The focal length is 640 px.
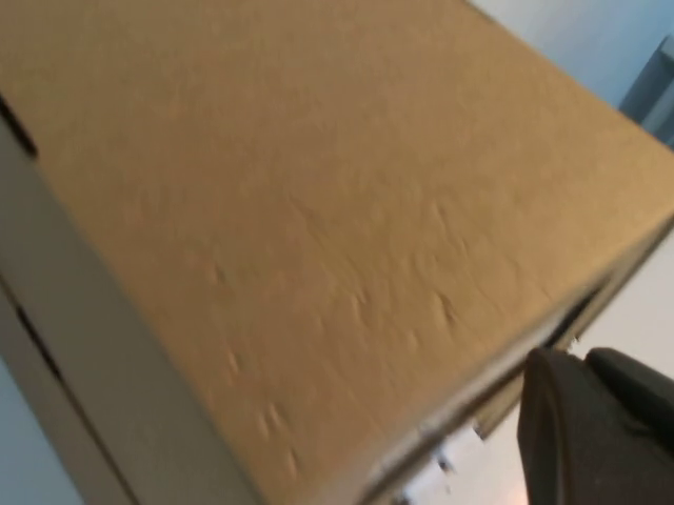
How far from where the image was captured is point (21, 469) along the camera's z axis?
0.419 m

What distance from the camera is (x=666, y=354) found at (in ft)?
1.973

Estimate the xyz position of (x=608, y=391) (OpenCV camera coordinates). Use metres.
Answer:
(0.041, 0.019, 0.095)

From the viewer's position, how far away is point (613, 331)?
597 millimetres

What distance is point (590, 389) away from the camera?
3.68 inches

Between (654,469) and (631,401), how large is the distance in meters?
0.020

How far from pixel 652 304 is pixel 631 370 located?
0.595 meters

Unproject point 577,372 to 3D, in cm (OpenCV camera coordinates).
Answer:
(3.8, 1.7, 10.0)

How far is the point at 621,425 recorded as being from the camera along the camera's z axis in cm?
8.4

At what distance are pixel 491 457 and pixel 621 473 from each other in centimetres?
46.9

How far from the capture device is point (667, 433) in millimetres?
83

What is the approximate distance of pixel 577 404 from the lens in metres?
0.089

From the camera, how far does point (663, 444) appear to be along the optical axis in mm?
82

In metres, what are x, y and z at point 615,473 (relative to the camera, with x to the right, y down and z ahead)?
(0.031, 0.023, 0.069)

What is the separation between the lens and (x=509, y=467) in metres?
0.507

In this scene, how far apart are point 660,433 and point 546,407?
0.047 feet
